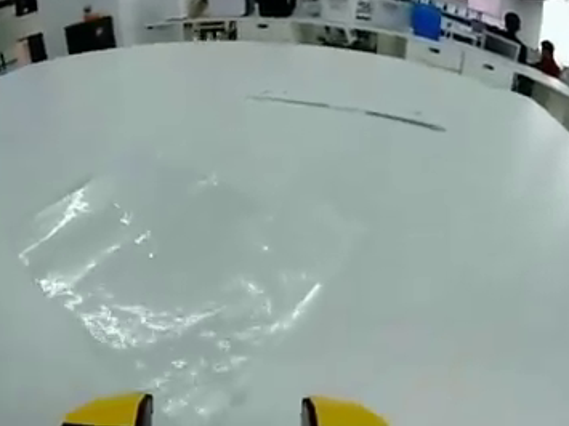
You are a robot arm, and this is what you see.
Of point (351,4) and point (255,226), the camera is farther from point (351,4).
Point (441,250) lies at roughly 9.8 in from the camera.
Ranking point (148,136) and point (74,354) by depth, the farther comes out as point (148,136).
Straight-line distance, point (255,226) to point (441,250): 5.8 in.
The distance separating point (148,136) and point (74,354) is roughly 11.6 in.
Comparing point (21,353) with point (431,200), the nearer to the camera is point (21,353).
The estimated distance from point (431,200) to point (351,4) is 99.6 in.
